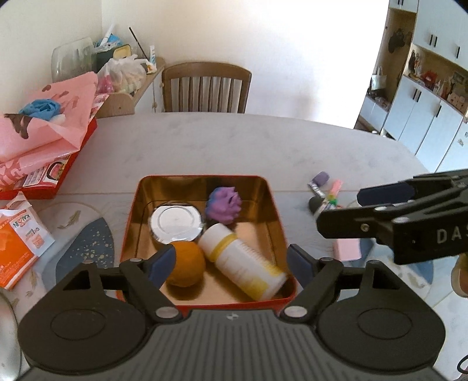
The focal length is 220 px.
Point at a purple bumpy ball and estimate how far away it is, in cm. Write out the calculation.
Location: (224, 203)
Opposite edges: (206, 206), (240, 206)
Size in the image = 240 - 206 = 34 px
Physical size: about 4.6 cm
Distance from the camera = focal length * physical size / size in the image = 220 * 4.6 / 34 = 29.8 cm
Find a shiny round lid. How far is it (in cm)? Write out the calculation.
Location: (175, 223)
Opposite edges: (149, 226), (201, 220)
Size in the image = sqrt((201 - 149)^2 + (226 - 220)^2) = 52 px
Physical size: about 7.0 cm
Distance from the camera = focal length * physical size / size in the image = 220 * 7.0 / 52 = 29.6 cm
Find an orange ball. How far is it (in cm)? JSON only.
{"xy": [185, 265], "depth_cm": 21.6}
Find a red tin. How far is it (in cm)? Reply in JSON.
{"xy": [132, 223], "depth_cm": 24.8}
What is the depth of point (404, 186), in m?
0.15
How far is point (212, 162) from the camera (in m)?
0.43
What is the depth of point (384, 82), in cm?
226.8
